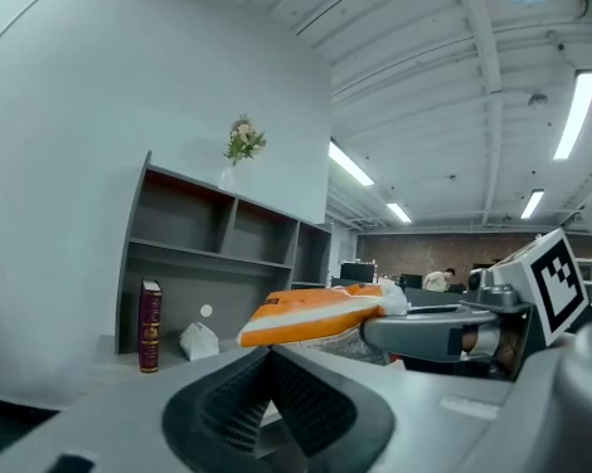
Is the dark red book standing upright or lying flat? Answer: Standing upright
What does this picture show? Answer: A robot gripper's view of an office-like room, with a grey shelf unit against a wall, a dark red book, flowers on top of the shelf, and an orange and white item near another gripper or arm.
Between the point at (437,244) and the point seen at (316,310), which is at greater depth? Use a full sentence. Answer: Between the point seen at (316,310) and the point at (437,244), the one that lies farther from the camera is the point at (437,244).
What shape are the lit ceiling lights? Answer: They are long, narrow rectangles.
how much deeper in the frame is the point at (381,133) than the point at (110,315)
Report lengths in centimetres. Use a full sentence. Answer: The point at (381,133) sits deeper in the scene than the point at (110,315), by 196cm.
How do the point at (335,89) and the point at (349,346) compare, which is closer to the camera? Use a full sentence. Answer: In the depth comparison of the point at (335,89) and the point at (349,346), the closer one is the point at (349,346).
